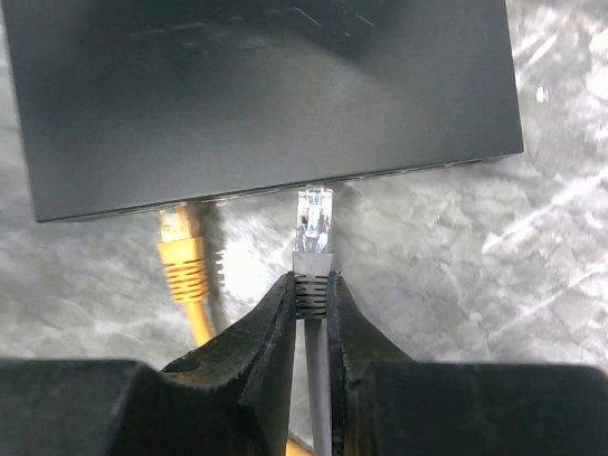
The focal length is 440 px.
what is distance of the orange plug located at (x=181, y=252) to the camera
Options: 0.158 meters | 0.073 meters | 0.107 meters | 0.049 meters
0.158 meters
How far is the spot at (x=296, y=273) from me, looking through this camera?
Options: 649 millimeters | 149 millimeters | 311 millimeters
149 millimeters
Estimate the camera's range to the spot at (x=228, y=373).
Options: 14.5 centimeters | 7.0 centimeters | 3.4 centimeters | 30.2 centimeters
7.0 centimeters
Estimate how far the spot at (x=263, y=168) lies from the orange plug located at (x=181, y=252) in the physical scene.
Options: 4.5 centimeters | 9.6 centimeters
4.5 centimeters
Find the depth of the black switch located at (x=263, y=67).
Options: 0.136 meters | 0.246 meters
0.136 meters
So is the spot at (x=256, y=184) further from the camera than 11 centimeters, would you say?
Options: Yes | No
Yes
